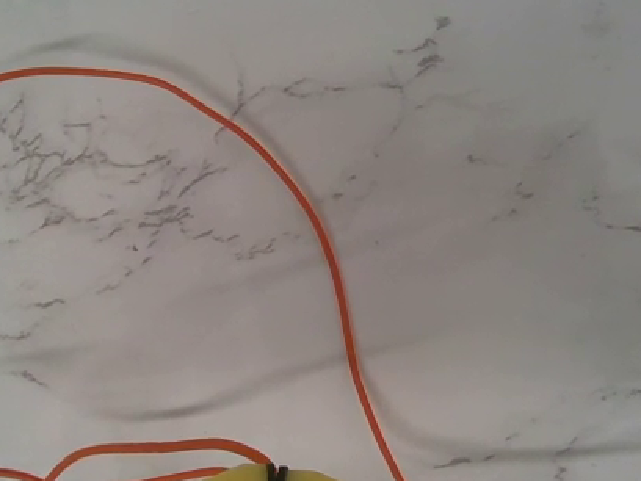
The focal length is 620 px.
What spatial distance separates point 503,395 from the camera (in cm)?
15.1

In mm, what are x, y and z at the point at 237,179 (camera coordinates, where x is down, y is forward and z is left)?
(-16, 163, 22)

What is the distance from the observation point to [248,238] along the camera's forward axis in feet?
0.529

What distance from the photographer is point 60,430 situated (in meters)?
0.162

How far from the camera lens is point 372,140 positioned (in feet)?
0.525

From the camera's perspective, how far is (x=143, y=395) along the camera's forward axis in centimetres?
16.0

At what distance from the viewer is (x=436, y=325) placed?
6.06 inches

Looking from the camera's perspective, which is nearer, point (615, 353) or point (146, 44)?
point (615, 353)

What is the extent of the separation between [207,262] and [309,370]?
0.039 m

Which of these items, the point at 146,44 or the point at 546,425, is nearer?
the point at 546,425

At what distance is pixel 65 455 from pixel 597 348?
139mm

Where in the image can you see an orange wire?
(85, 72)

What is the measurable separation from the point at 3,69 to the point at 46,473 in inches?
4.55

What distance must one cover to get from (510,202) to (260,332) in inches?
2.75

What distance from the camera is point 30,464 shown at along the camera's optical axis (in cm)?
16.2

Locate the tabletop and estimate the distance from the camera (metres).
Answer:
(522,199), 0.155 metres

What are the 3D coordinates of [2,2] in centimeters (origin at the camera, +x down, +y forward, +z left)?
(-7.0, 17.6, 9.3)

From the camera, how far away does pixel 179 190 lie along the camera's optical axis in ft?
0.539
